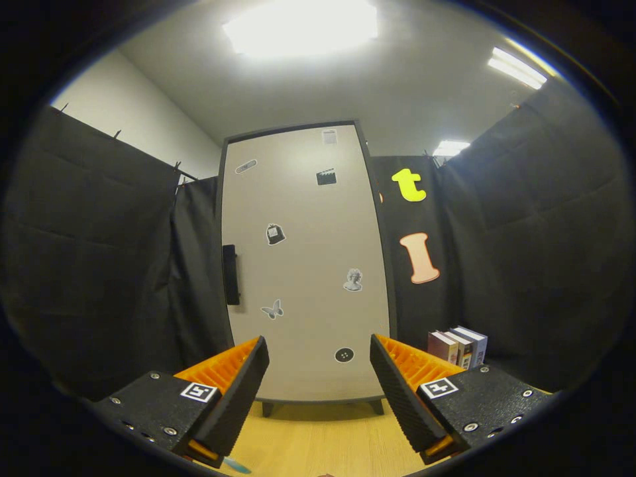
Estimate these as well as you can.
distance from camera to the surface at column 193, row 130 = 1951mm.
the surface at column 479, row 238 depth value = 861mm.
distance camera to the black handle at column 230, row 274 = 427mm.
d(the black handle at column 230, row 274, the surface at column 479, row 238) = 1079mm.
